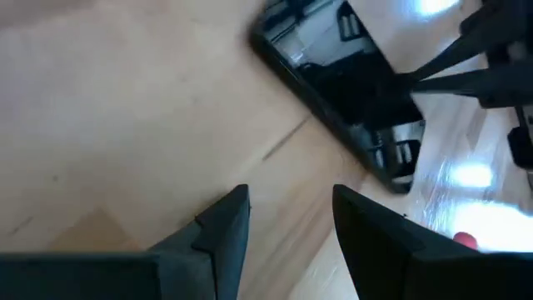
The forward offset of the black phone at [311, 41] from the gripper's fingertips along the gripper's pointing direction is 2 inches.
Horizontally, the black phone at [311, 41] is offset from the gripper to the right.
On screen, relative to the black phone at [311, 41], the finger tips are lower.
